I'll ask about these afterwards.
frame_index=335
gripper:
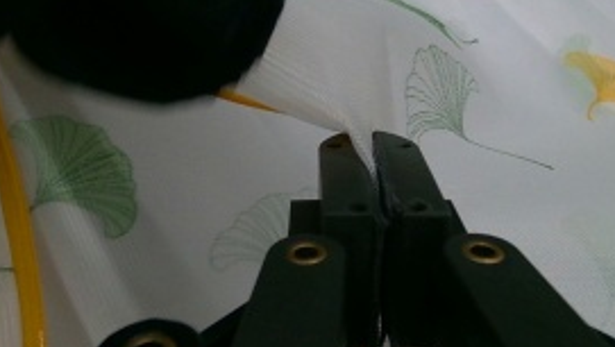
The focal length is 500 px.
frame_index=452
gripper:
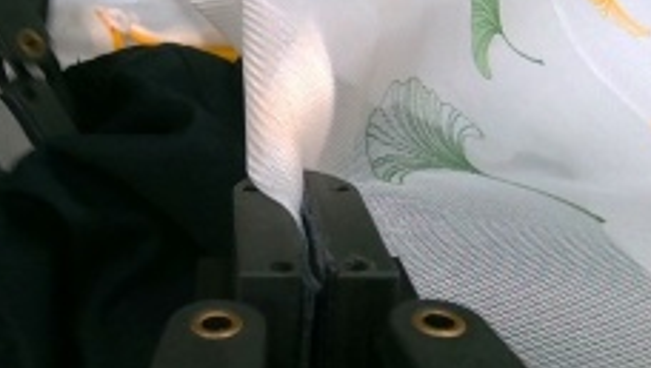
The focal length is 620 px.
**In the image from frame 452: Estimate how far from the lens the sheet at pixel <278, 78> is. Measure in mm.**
139 mm

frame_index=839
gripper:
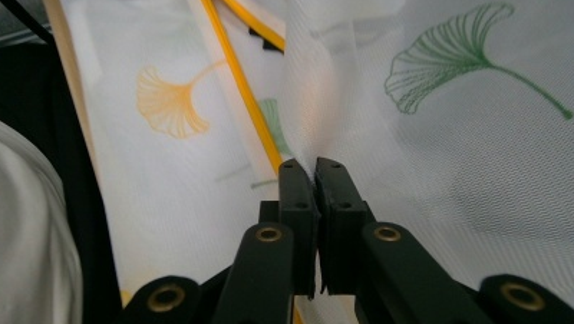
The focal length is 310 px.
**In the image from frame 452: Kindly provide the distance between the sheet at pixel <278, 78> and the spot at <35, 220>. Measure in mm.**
66 mm

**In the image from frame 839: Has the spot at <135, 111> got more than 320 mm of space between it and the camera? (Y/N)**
N

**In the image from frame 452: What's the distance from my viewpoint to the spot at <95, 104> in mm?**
173 mm

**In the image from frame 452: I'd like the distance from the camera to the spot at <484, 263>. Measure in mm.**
204 mm

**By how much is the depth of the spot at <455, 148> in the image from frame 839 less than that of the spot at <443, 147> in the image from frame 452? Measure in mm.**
94 mm

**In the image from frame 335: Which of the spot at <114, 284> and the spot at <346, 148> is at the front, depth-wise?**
the spot at <346, 148>

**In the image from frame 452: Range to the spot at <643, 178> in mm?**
295 mm

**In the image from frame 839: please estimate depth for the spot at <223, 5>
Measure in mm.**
216 mm

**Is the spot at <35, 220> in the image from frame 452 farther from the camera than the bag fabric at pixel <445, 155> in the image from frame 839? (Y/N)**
N

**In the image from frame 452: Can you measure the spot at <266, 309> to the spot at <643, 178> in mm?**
261 mm

